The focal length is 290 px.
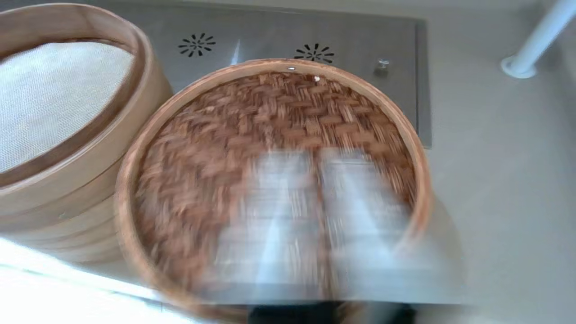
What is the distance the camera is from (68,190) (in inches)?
10.86

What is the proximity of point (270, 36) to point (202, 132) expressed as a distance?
422mm

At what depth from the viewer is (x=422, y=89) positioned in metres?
0.534

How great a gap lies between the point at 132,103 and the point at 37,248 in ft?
0.670

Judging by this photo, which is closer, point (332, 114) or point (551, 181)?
point (332, 114)

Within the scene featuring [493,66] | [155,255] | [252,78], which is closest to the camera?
[155,255]

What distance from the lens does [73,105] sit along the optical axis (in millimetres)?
316

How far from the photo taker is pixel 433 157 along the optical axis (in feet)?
1.504

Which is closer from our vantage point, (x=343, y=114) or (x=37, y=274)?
(x=343, y=114)

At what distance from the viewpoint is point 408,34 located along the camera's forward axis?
0.613 meters

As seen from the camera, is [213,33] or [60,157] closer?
[60,157]

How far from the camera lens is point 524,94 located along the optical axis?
0.509 metres

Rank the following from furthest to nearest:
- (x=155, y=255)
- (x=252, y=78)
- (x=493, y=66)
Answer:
1. (x=493, y=66)
2. (x=252, y=78)
3. (x=155, y=255)

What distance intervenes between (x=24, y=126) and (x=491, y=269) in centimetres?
57.4

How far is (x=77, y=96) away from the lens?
323 mm

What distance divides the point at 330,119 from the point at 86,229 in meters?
0.298

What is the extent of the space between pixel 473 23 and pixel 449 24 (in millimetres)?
48

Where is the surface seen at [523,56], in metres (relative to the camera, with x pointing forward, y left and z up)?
(0.524, -0.428, 0.194)

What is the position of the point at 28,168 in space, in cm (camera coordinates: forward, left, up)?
(24.8, 22.6, -0.5)

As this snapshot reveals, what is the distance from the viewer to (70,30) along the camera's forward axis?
1.200 ft

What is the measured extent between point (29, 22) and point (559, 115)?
790mm

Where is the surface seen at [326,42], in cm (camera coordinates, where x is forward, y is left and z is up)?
(62.0, -7.8, 25.9)

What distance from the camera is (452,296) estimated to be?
353 millimetres
